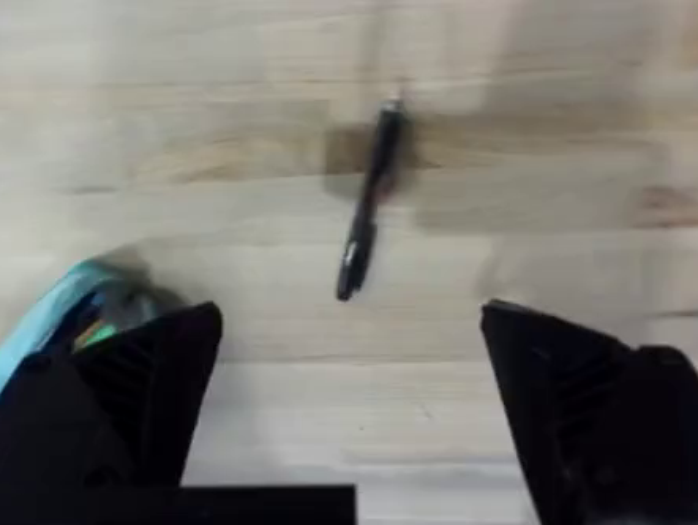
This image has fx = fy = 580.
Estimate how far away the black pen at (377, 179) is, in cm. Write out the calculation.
Physical size: about 13.2 cm
Opposite edges: (346, 300), (399, 99)
Size in pixels = sqrt((399 - 346)^2 + (300 - 99)^2) = 208 px
Depth = focal length * physical size / size in pixels = 580 * 13.2 / 208 = 36.8 cm
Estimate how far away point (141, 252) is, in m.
0.41
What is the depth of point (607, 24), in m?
0.31
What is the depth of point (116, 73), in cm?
36.3
